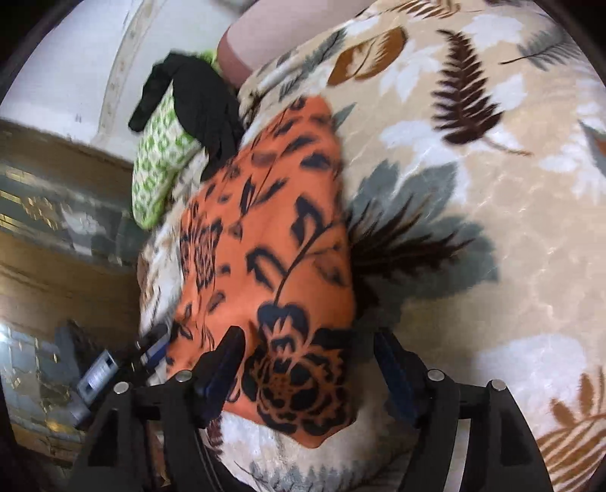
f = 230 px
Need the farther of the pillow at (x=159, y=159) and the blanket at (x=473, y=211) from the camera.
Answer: pillow
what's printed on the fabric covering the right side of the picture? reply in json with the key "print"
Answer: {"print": "leaves"}
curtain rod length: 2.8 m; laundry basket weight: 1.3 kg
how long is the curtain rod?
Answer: 2.8 m
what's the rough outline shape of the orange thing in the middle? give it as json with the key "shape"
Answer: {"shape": "roughly rectangular"}
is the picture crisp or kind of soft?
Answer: kind of soft and blurry
